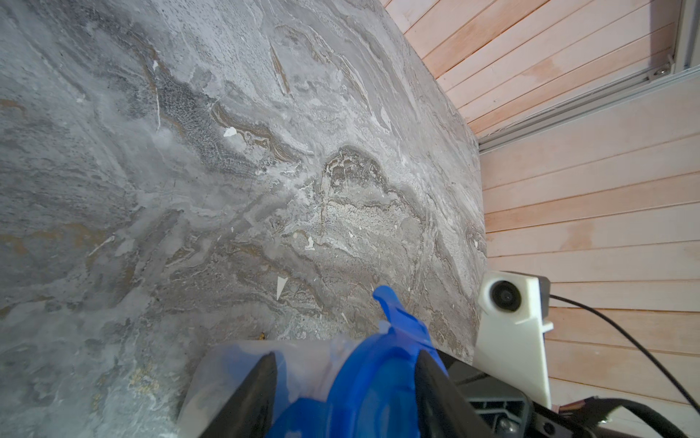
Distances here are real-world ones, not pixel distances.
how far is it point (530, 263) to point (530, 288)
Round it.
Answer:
approximately 55 cm
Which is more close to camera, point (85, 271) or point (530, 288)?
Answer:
point (85, 271)
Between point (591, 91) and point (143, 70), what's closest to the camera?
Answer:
point (143, 70)
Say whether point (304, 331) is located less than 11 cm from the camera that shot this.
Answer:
nope
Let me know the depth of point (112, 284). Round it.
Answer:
approximately 14 cm
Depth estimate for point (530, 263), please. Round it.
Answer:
approximately 60 cm
